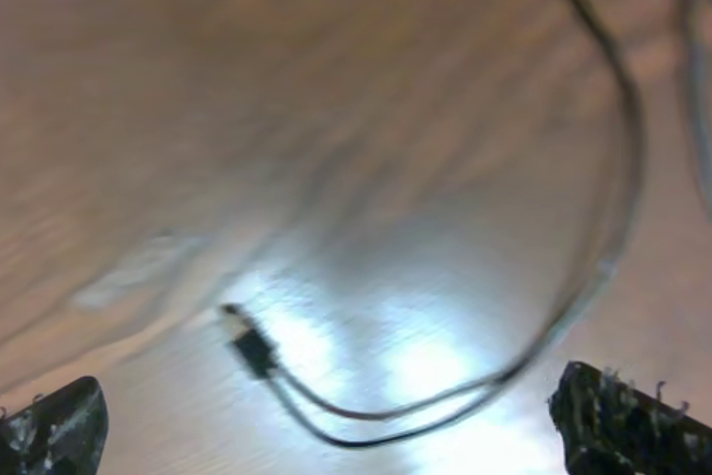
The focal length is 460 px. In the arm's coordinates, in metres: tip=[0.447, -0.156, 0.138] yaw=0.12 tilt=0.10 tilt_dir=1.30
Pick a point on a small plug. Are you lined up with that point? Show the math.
Small plug: at (249, 343)
Going straight down, the gripper lands at: (310, 223)
Error right in the picture ≈ -0.035 m
Error up in the picture ≈ -0.071 m
Picture right, in the arm's axes = (cos(yaw), sin(yaw)) = (cos(0.12), sin(0.12)) = (0.993, 0.120)
Picture up, in the arm's axes = (-sin(yaw), cos(yaw)) = (-0.120, 0.993)
Move = error right * picture right + error up * picture up = -0.035 * (0.993, 0.120) + (-0.071) * (-0.120, 0.993) = (-0.026, -0.075) m
Target = tip + move = (0.447, -0.156) + (-0.026, -0.075) = (0.421, -0.231) m
Length of the move = sqrt((-0.026)^2 + (-0.075)^2) = 0.079 m
Lined up (within 0.02 m)? 0.079 >= 0.02, so no
